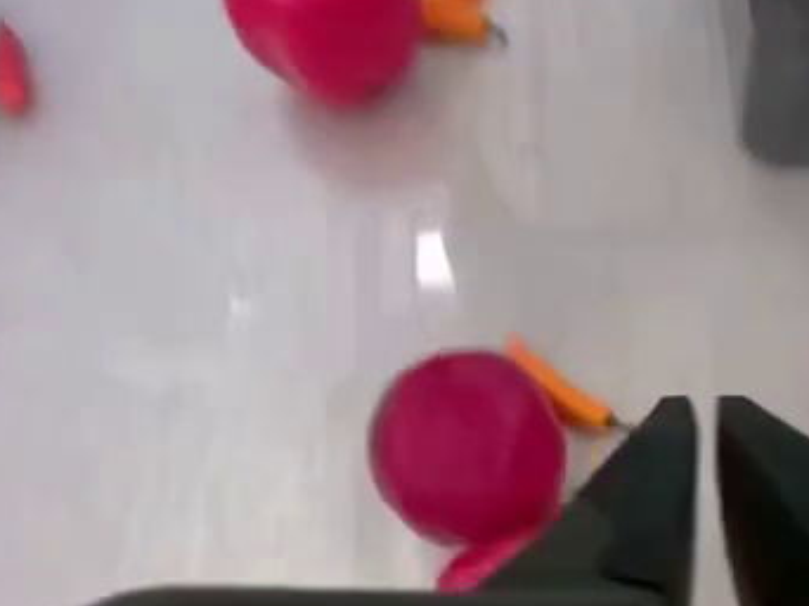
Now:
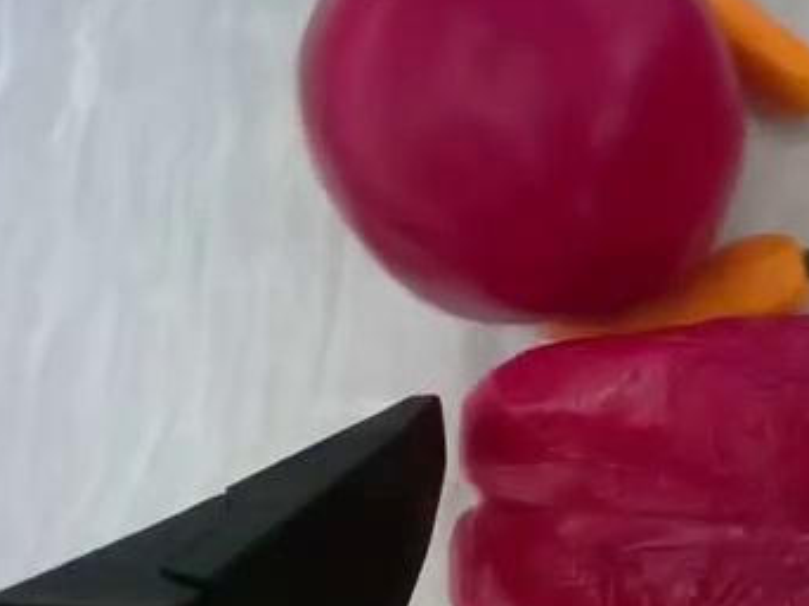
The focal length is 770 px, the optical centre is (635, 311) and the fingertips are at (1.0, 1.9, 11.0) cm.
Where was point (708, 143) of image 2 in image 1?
[546, 454]
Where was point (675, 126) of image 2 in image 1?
[532, 451]
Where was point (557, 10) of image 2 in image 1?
[480, 409]
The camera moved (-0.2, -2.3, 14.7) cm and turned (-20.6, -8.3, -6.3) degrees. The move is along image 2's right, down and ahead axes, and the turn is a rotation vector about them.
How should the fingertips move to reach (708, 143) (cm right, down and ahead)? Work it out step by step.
Match in image 1: (546, 454)
Lens distortion: small
With the camera's turn undone = (546, 454) rotated by (20.6, 8.3, 6.3) degrees = (659, 170)
Parallax in x = 659 - 708 = -49 px
Pixels from centre = 659 - 635 = 24 px
Depth = (focal length * move right - pixels from centre * move ahead) / parallax = (770 * (-0.2) - 24 * 14.7) / (-49) = (-154 - 352.8) / (-49) = -506.8 / (-49) = 10.3 cm
Right of the camera = (x - centre x) * depth / focal length = (708 - 635) * 10.3 / 770 = 1.0 cm
Down from the camera = (y - centre y) * depth / focal length = (143 - 311) * 10.3 / 770 = -2.2 cm
Offset = (right, down, depth) - fingertips = (1.0, -2.2, 10.3) - (1.0, 1.9, 11.0) = (0.0, -4.1, -0.7) cm
Would closing now pinch that exact spot? no
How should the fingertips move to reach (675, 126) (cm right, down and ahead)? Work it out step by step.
Match in image 1: (532, 451)
Lens distortion: small
With the camera's turn undone = (532, 451) rotated by (20.6, 8.3, 6.3) degrees = (646, 165)
Parallax in y = 165 - 126 = 39 px
Pixels from centre = 165 - 311 = -146 px
Depth = (focal length * move down - pixels from centre * move ahead) / parallax = (770 * (-2.3) - (-146) * 14.7) / 39 = (-1771 - (-2146.2)) / 39 = 375.2 / 39 = 9.6 cm
Right of the camera = (x - centre x) * depth / focal length = (675 - 635) * 9.6 / 770 = 0.5 cm
Down from the camera = (y - centre y) * depth / focal length = (126 - 311) * 9.6 / 770 = -2.3 cm
Offset = (right, down, depth) - fingertips = (0.5, -2.3, 9.6) - (1.0, 1.9, 11.0) = (-0.5, -4.2, -1.4) cm
Would closing now pinch that exact spot? no
